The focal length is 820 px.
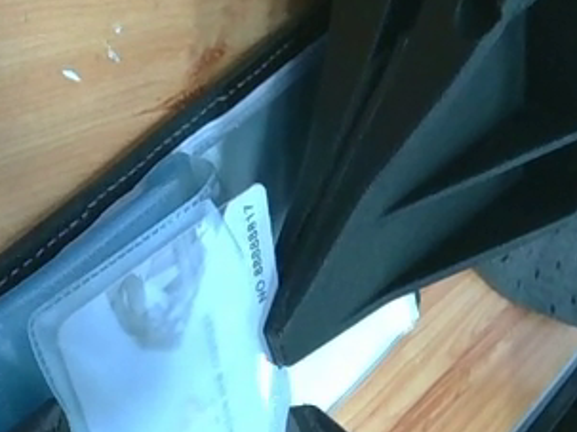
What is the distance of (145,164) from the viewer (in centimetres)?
16.3

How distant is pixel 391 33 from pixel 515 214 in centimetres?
5.5

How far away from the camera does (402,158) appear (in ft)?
0.56

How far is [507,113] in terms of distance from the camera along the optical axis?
190 millimetres

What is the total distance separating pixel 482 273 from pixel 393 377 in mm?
66

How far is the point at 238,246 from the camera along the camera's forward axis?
0.17 meters

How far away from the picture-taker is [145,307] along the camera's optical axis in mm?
156

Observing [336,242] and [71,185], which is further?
[336,242]

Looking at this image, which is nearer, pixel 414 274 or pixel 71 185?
pixel 71 185

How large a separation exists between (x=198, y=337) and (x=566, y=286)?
270mm

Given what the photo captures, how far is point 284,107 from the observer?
19.4cm

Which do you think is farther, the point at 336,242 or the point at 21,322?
the point at 336,242

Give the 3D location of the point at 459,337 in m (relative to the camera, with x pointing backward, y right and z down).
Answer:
(-0.323, 0.065, 0.047)

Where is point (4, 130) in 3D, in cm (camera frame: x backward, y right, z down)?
(-13.8, -4.8, -1.5)

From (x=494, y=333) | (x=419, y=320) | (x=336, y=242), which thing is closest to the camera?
(x=336, y=242)

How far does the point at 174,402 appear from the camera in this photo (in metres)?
0.17

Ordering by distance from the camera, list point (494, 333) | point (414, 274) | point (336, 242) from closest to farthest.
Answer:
point (336, 242) → point (414, 274) → point (494, 333)

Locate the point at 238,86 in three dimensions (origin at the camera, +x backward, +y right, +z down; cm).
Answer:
(-18.4, -1.1, -2.8)

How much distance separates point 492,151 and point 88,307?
0.09 m

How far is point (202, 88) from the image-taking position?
179mm

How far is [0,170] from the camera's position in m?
0.14

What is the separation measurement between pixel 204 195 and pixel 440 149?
50 millimetres

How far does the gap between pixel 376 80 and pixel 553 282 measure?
24.1 centimetres
